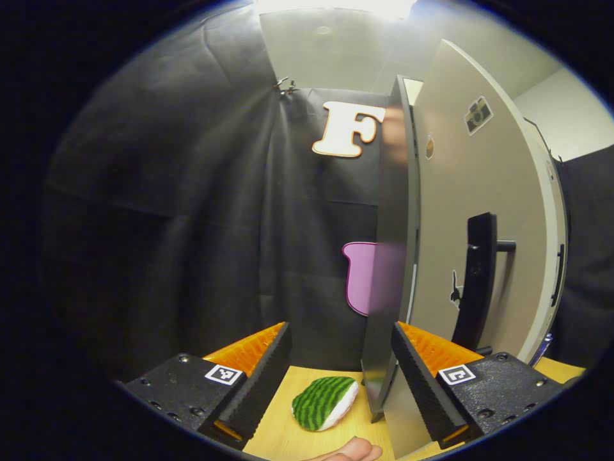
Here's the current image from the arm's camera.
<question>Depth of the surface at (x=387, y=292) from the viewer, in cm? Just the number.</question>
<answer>40.9</answer>
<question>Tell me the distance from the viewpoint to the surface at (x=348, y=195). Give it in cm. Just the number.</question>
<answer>68.6</answer>
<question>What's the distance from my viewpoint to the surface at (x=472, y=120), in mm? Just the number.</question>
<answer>134</answer>
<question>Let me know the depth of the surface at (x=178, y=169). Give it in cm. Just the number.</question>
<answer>32.4</answer>
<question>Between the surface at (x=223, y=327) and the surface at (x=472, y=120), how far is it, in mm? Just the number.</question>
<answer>664</answer>
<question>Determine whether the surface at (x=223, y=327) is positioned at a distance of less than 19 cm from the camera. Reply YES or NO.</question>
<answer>NO</answer>
